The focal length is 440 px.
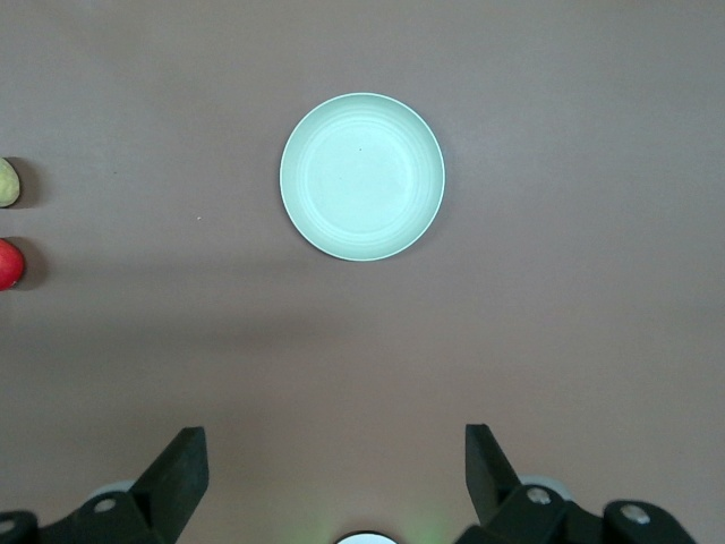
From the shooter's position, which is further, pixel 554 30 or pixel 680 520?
pixel 680 520

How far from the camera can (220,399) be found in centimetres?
67.7

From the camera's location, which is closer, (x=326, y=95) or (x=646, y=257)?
(x=326, y=95)

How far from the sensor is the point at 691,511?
71.9 cm

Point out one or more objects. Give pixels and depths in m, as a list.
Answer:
- apple (10, 263): 0.588 m
- green plate (363, 177): 0.617 m

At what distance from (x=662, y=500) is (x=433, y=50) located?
79.3 cm

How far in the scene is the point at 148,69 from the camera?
0.59 metres

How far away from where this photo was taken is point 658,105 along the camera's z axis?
1.985ft

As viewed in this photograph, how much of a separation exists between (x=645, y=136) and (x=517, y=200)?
198 millimetres

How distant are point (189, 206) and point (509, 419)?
58.1cm

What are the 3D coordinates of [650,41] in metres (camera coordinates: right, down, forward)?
(0.388, -0.316, 0.590)

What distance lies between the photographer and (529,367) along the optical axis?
672 mm

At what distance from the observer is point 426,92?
1.967 ft

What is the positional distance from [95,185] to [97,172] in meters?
0.02

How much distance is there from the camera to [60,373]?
668mm

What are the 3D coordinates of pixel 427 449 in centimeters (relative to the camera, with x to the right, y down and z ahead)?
(9.9, 27.9, 69.5)

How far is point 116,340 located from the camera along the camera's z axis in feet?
2.16

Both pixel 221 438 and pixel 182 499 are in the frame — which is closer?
pixel 182 499
